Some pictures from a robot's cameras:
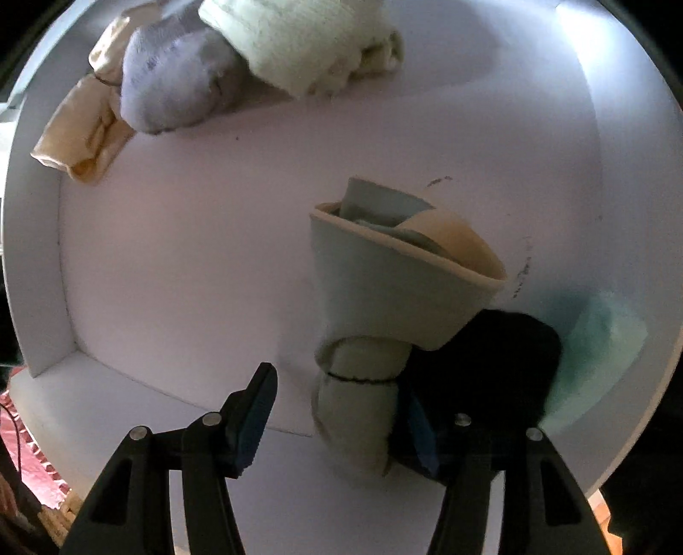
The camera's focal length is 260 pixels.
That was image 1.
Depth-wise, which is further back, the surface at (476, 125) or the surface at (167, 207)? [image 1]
The surface at (167, 207) is the farther one.
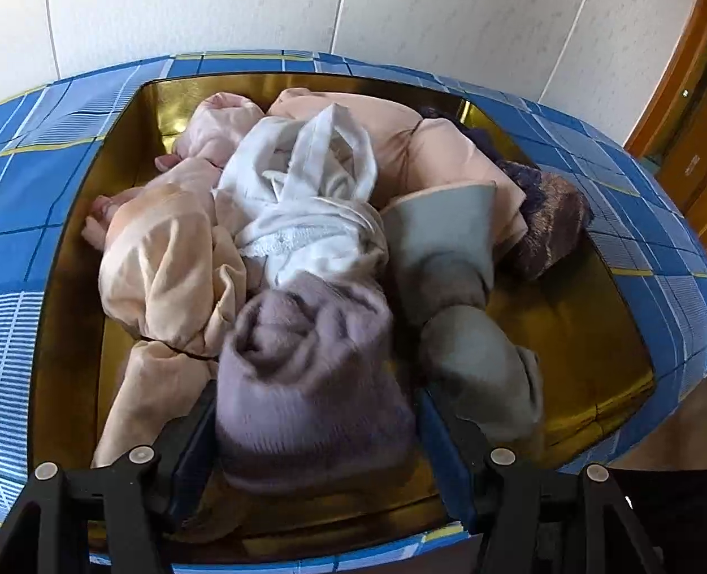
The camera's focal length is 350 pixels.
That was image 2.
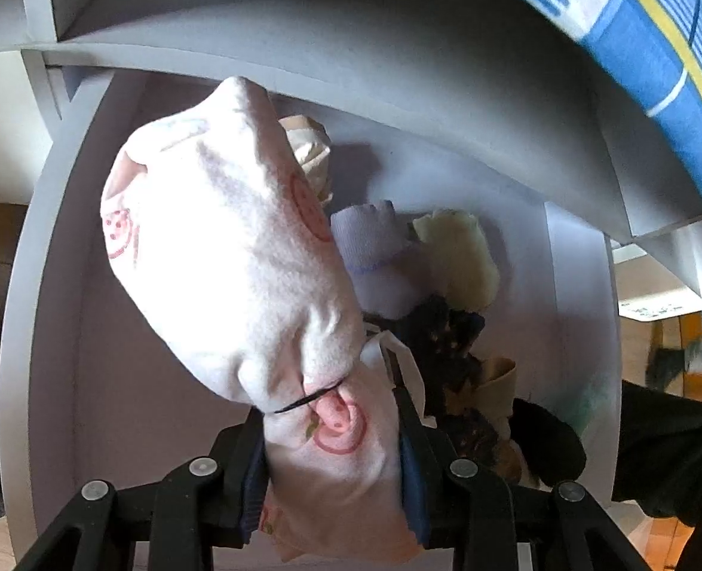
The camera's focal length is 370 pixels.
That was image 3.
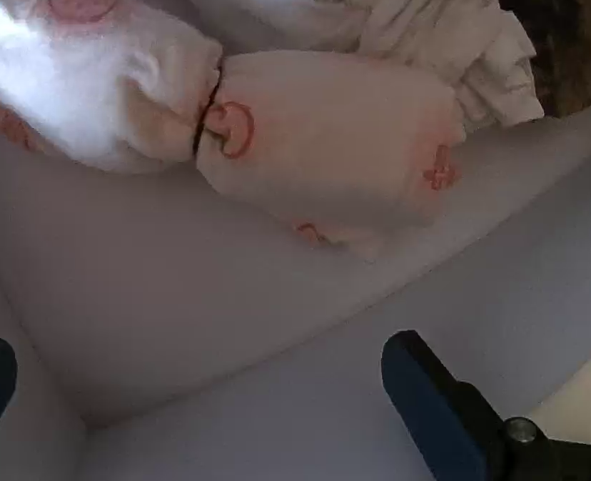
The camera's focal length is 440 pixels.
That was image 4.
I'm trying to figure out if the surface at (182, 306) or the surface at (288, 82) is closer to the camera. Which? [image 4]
The nearer one is the surface at (288, 82).
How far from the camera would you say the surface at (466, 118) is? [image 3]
The depth is 8.2 inches.
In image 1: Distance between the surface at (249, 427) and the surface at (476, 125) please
Roughly 6.6 inches in a straight line.
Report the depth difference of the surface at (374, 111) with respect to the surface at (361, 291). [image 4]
-2.2 inches.
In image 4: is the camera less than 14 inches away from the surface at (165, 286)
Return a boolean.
True
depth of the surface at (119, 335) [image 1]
6.5 inches from the camera.
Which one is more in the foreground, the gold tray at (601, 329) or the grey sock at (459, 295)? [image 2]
The grey sock is nearer the lens.
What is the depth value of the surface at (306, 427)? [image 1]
About 6.3 inches from the camera.
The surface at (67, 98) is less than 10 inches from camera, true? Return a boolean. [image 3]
True
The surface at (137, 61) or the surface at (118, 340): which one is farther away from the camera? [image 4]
I think the surface at (118, 340).
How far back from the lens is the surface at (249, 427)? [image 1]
Depth: 3.1 inches.
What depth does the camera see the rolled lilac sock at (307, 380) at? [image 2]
I'd estimate 3.4 inches.
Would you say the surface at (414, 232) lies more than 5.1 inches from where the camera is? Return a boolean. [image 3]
True
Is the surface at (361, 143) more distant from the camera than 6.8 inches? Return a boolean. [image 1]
False
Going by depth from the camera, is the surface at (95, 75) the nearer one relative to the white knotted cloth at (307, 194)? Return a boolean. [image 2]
False
